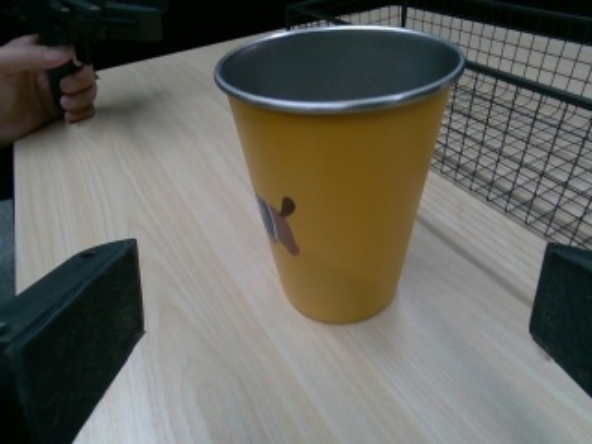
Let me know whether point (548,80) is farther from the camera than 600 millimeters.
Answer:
no
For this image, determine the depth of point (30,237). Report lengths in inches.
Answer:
10.2 inches
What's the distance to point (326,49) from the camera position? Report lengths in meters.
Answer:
0.176 meters
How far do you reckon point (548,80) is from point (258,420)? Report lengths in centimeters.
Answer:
41.6 centimeters
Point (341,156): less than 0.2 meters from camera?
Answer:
yes
